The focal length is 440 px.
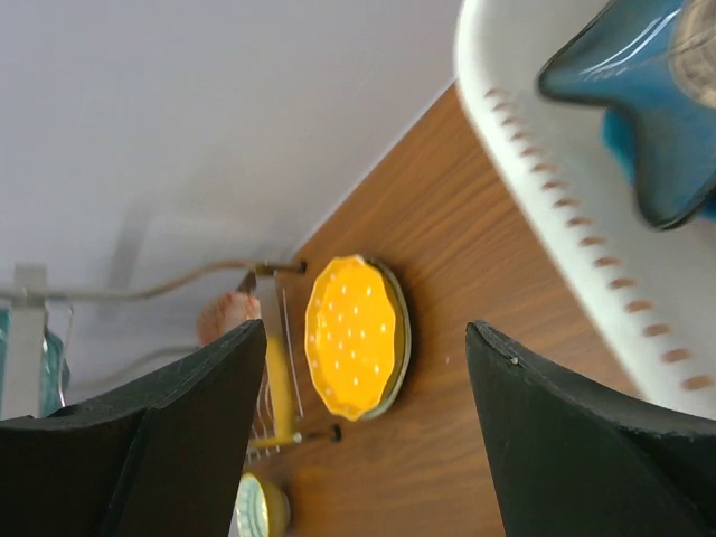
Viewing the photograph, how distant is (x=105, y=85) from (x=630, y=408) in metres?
0.474

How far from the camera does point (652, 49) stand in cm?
23.5

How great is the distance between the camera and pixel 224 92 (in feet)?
1.416

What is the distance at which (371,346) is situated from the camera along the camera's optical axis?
516 millimetres

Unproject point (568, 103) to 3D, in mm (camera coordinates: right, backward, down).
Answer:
(119, -258, -102)

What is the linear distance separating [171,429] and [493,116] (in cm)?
22.6

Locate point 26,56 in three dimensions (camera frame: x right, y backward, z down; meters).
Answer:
(-0.283, -0.361, -0.182)

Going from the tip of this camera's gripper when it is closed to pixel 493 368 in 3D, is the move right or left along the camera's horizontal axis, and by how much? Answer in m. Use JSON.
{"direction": "right", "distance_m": 0.036}

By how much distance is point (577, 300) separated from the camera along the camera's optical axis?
0.349 m

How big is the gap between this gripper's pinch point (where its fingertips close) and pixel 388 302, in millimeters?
338

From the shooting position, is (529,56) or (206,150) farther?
(206,150)

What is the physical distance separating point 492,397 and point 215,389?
7.1 centimetres

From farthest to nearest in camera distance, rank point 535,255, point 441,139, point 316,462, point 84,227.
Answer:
1. point 316,462
2. point 84,227
3. point 441,139
4. point 535,255

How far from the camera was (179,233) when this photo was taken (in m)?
0.636

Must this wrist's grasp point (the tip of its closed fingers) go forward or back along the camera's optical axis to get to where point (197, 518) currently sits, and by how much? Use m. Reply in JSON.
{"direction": "back", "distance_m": 0.057}

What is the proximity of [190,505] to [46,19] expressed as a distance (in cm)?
41.1

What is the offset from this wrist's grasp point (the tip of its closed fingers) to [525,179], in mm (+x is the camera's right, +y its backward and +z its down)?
(82, -74, -67)

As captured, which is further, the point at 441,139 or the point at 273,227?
the point at 273,227

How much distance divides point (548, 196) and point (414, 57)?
28.9 centimetres

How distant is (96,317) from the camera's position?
2.667ft

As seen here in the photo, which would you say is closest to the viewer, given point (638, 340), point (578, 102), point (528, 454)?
point (528, 454)

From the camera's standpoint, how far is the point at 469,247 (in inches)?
17.35

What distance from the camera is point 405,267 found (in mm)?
515

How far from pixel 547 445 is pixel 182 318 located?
915 millimetres

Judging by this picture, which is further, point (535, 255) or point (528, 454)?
point (535, 255)

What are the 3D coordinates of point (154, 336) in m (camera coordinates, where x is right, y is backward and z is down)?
(-0.449, -0.927, 0.128)

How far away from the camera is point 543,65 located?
27.2 cm
